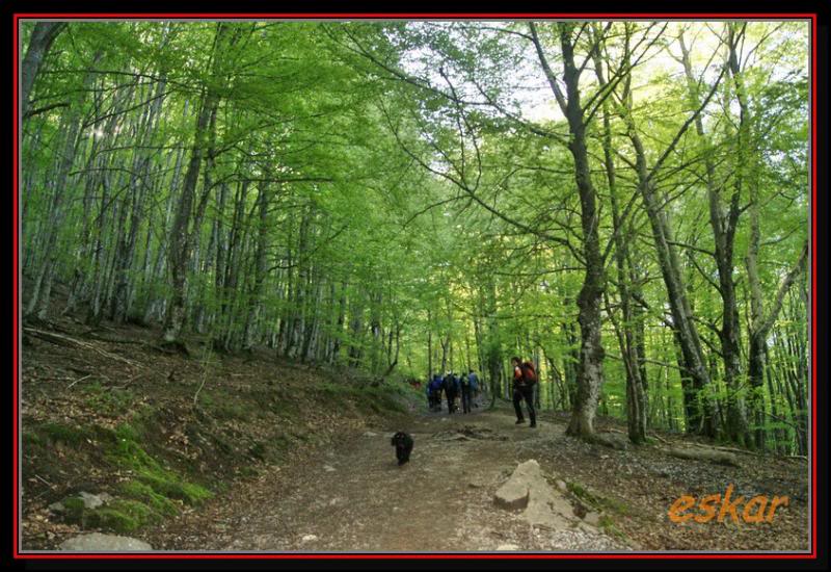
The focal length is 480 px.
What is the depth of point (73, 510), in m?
3.807
